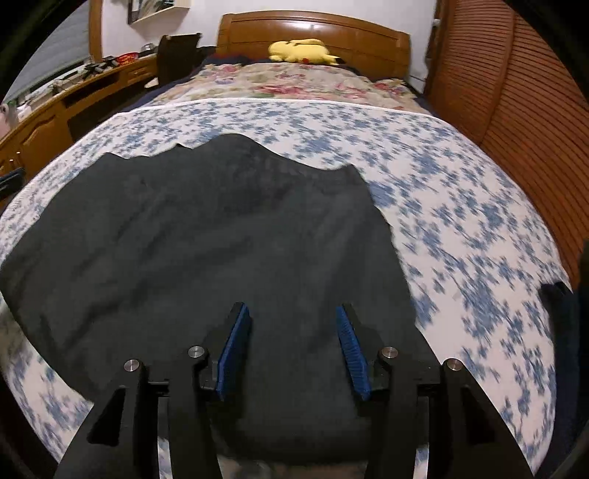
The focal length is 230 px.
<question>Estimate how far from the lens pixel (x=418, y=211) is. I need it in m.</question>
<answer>0.285</answer>
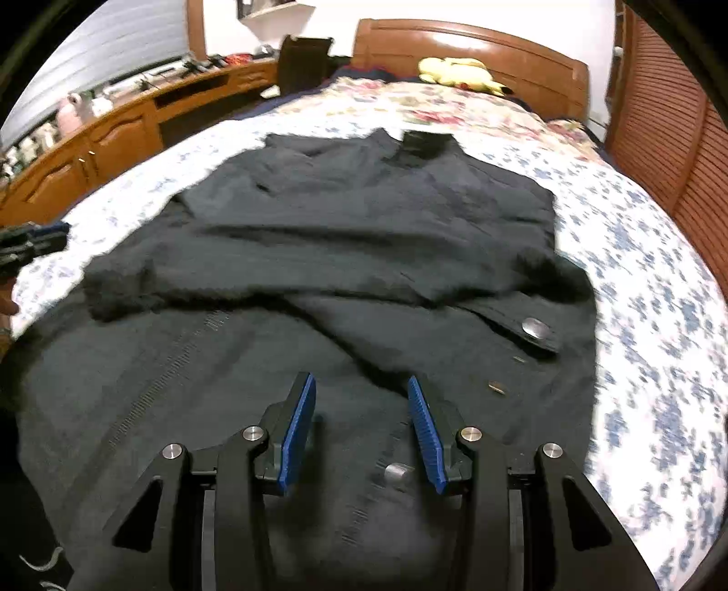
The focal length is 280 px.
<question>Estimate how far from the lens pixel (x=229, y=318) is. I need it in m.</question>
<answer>0.166</answer>
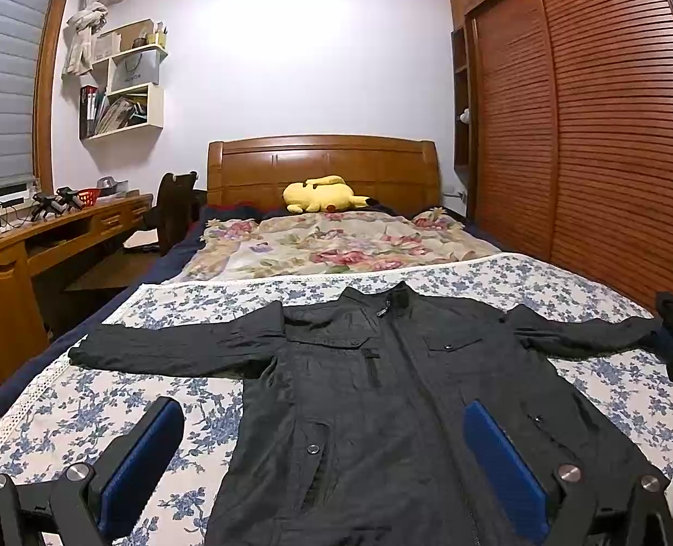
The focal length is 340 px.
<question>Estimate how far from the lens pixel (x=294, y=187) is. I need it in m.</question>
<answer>1.728</answer>
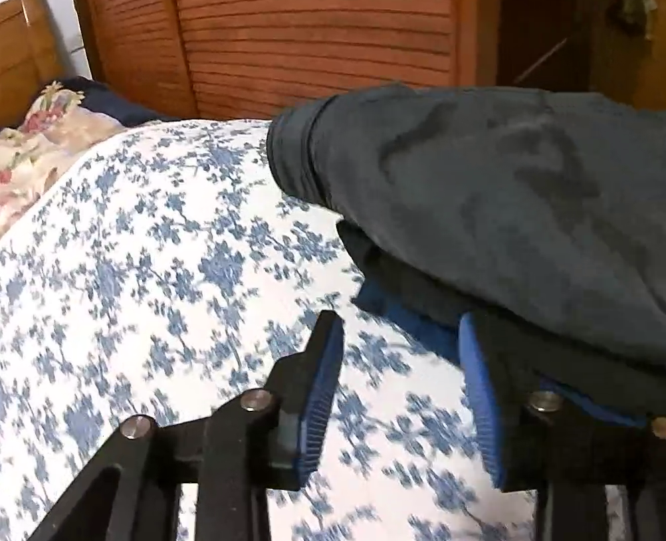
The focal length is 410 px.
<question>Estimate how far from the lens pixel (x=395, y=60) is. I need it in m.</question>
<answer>0.475</answer>
